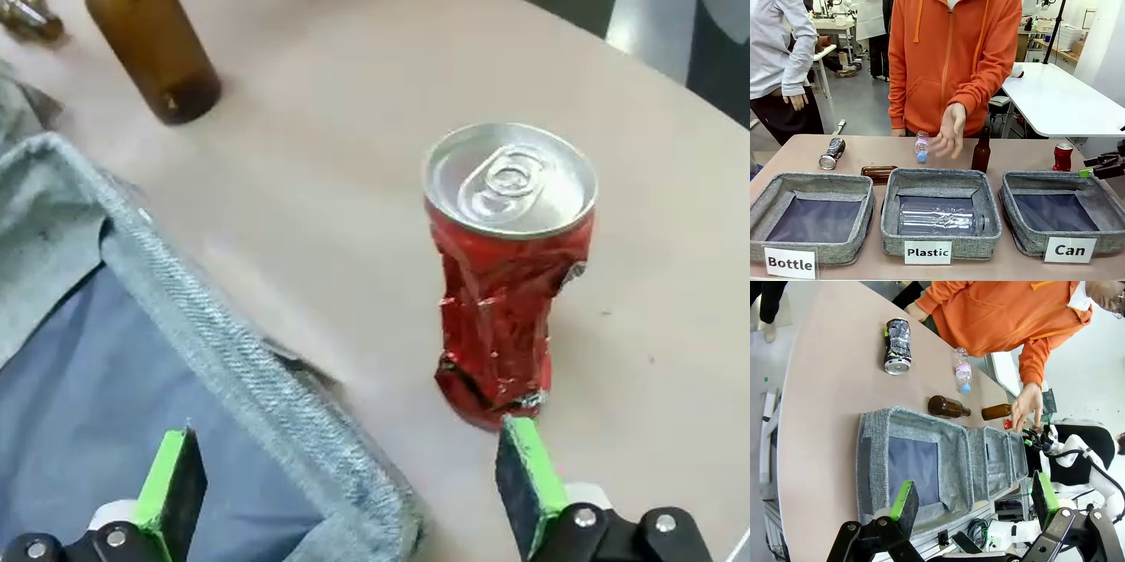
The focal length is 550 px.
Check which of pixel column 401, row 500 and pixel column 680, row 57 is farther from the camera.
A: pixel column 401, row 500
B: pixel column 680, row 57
B
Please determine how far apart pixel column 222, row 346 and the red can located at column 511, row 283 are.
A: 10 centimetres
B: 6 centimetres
A
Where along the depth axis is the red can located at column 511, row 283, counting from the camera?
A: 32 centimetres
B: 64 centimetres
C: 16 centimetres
C
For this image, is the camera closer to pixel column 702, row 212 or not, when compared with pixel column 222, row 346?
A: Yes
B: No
B
